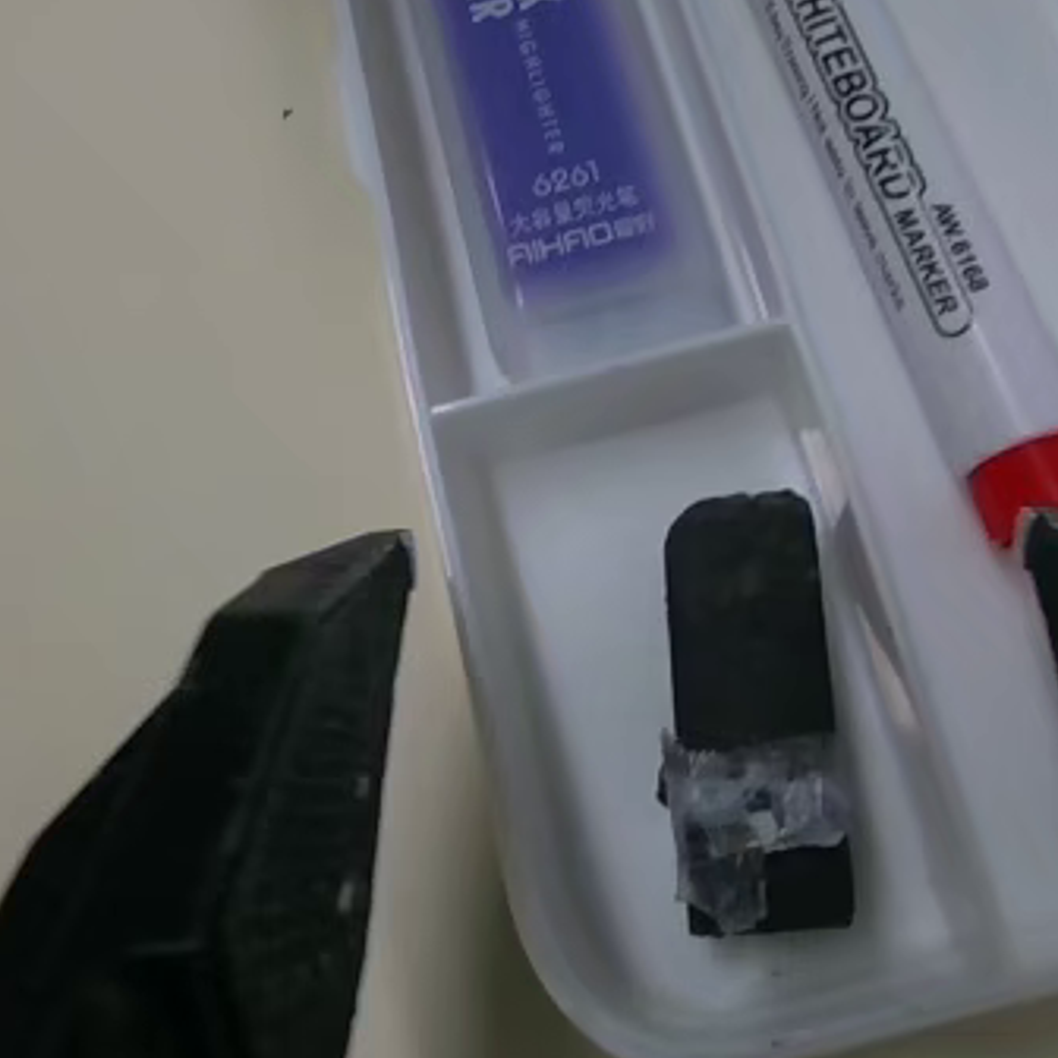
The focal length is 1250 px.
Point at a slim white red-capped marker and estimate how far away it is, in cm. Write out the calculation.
Pixel: (993, 385)
Edge pixels: (805, 121), (913, 69)
Size in pixels = √((913 − 805)² + (121 − 69)²) = 120 px
Real size ≈ 1.2 cm
Distance from the camera = focal length × real size / size in pixels = 1250 × 1.2 / 120 = 12.5 cm
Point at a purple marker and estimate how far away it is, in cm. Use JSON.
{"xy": [540, 96], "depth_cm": 13.2}
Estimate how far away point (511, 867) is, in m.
0.114
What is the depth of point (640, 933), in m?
0.115
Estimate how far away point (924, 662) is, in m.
0.121
